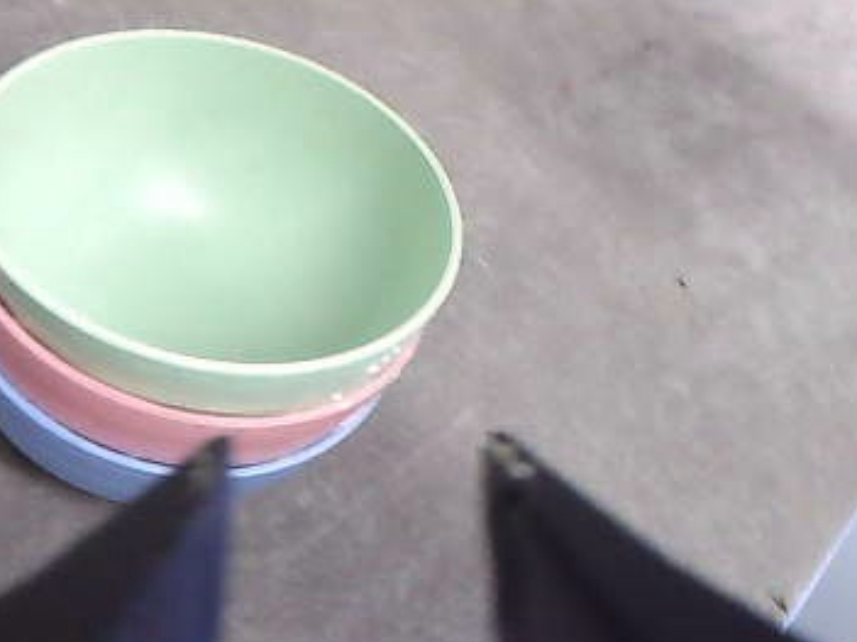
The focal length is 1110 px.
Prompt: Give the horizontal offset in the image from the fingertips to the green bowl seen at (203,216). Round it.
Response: left by 6 cm

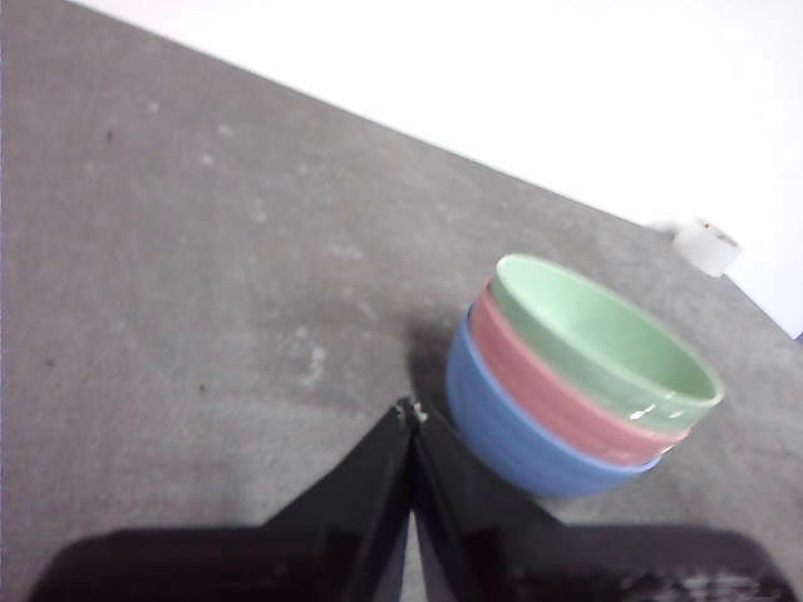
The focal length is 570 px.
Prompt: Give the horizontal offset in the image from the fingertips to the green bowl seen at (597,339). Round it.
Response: right by 14 cm

